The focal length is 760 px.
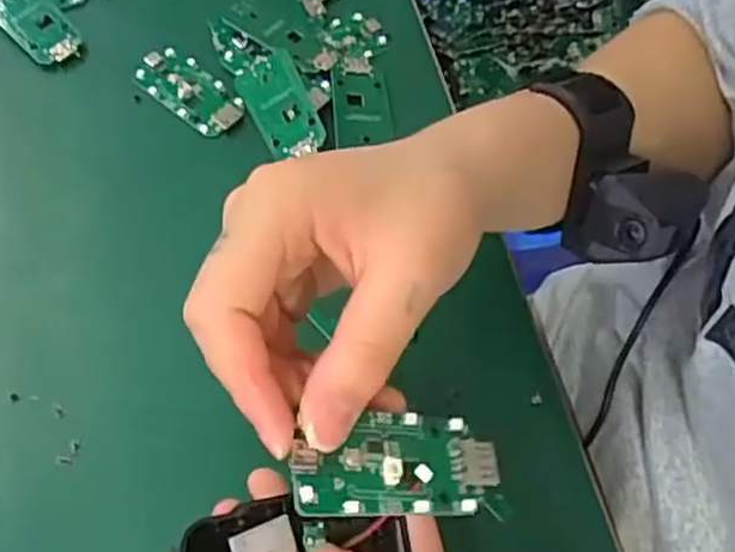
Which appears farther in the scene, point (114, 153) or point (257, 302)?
point (114, 153)

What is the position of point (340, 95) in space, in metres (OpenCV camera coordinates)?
(-0.015, -0.095, 0.405)

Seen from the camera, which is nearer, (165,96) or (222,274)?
(222,274)

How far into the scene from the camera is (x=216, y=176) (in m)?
0.381

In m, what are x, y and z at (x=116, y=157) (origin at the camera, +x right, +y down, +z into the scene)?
(-0.129, -0.061, 0.383)

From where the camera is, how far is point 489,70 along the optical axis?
826 millimetres

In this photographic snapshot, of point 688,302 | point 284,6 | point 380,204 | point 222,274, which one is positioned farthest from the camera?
point 284,6

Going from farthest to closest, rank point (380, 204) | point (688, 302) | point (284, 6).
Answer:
point (284, 6)
point (688, 302)
point (380, 204)

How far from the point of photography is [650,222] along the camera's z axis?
0.291m

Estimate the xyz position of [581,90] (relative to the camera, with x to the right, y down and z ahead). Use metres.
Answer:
(0.084, -0.074, 0.320)

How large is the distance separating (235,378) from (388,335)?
0.147ft

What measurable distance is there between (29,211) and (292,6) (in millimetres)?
185

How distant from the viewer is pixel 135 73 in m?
0.401

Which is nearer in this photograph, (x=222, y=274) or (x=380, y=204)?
(x=222, y=274)

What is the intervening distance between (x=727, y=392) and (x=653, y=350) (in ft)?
0.259

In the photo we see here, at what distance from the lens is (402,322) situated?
0.722ft

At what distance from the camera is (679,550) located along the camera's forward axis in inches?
12.87

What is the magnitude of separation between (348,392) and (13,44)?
30.7cm

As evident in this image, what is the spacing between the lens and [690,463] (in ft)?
1.142

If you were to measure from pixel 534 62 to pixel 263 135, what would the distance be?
56.3cm

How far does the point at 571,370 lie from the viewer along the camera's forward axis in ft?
1.424

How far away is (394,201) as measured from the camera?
233mm

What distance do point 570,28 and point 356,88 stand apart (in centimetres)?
57.2
